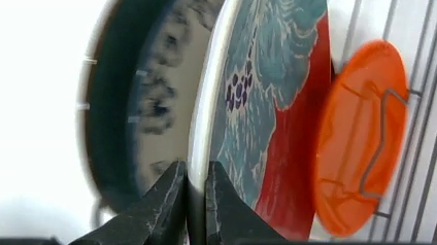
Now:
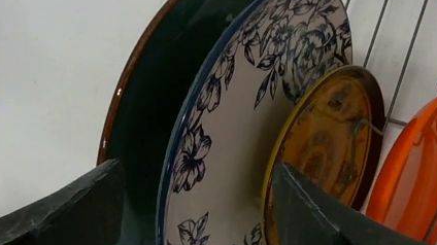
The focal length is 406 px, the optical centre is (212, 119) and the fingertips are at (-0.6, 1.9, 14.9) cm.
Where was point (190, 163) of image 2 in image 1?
[157, 109]
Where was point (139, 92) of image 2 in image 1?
[110, 58]
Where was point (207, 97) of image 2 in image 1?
[166, 53]
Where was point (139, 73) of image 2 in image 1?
[109, 43]
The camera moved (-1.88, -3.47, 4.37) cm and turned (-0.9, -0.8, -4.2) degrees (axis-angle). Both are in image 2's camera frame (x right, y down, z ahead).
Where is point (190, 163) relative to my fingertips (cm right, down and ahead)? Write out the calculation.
In image 1: (157, 109)
Lens distortion: small
Without the rotation = (157, 109) rotated by (0.9, 0.8, 4.2) degrees = (164, 99)
Disparity in y = 99 - 163 = -64 px
Pixels from centre = 99 - 119 = -20 px
Depth = (focal length · move down - pixels from centre · move ahead) / disparity = (406 · (-3.47) - (-20) · 4.37) / (-64) = (-1408.82 - (-87.4)) / (-64) = -1321.42 / (-64) = 20.6 cm
Right of the camera = (x - centre x) · depth / focal length = (190 - 212) · 20.6 / 406 = -1.1 cm
Down from the camera = (y - centre y) · depth / focal length = (163 - 119) · 20.6 / 406 = 2.2 cm
Offset = (right, down, depth) - fingertips = (-1.1, 2.2, 20.6) - (-0.6, 1.9, 14.9) = (-0.5, 0.3, 5.7) cm
Between the fingers? no
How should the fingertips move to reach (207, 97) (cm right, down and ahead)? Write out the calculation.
In image 1: (166, 53)
Lens distortion: small
Without the rotation = (166, 53) rotated by (0.9, 0.8, 4.2) degrees = (177, 44)
Disparity in y = 44 - 97 = -53 px
Pixels from centre = 44 - 119 = -75 px
Depth = (focal length · move down - pixels from centre · move ahead) / disparity = (406 · (-3.47) - (-75) · 4.37) / (-53) = (-1408.82 - (-327.75)) / (-53) = -1081.07 / (-53) = 20.4 cm
Right of the camera = (x - centre x) · depth / focal length = (207 - 212) · 20.4 / 406 = -0.3 cm
Down from the camera = (y - centre y) · depth / focal length = (97 - 119) · 20.4 / 406 = -1.1 cm
Offset = (right, down, depth) - fingertips = (-0.3, -1.1, 20.4) - (-0.6, 1.9, 14.9) = (0.3, -3.0, 5.5) cm
Between the fingers? no
